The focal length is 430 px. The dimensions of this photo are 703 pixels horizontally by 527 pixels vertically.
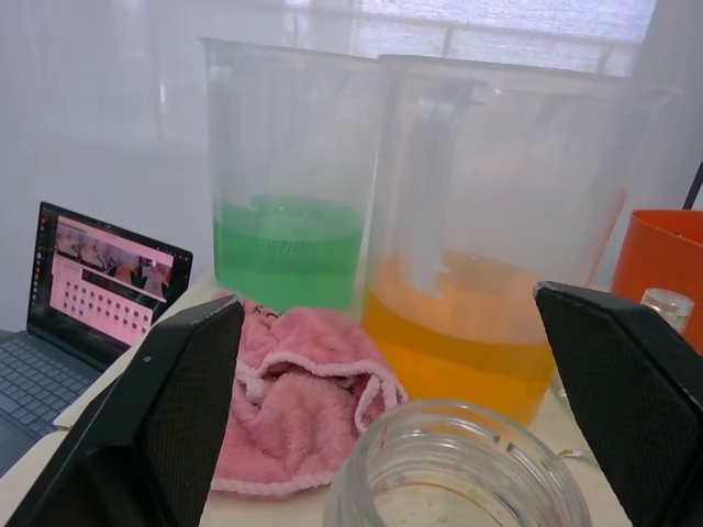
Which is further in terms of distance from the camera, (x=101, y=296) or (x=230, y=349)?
(x=101, y=296)

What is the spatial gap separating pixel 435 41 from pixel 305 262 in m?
0.458

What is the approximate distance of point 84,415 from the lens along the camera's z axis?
60 millimetres

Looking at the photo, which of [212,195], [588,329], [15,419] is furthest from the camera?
[15,419]

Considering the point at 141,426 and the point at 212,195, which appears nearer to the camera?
the point at 141,426

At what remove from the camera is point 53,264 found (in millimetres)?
772

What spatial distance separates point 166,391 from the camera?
62 mm

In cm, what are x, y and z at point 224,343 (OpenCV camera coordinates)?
(-2.5, 1.6, 8.6)

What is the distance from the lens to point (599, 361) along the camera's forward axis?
77 millimetres

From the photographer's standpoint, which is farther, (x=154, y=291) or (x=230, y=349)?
(x=154, y=291)

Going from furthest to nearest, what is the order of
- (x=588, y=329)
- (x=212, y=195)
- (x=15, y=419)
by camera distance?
(x=15, y=419)
(x=212, y=195)
(x=588, y=329)

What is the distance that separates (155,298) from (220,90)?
434mm

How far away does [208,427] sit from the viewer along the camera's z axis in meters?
0.076

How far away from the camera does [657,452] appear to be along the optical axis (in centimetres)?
6.4

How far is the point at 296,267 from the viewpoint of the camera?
39.7 centimetres

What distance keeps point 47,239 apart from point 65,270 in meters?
0.064

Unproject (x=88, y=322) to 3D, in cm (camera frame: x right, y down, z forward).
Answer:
(-46.5, 10.4, 76.4)

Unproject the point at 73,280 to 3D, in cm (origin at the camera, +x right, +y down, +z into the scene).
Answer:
(-49.0, 2.9, 76.0)

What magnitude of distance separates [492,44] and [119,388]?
0.719 m

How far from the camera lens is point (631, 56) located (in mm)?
620

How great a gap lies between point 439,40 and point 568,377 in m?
0.673

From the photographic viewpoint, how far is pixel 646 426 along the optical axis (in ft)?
0.216
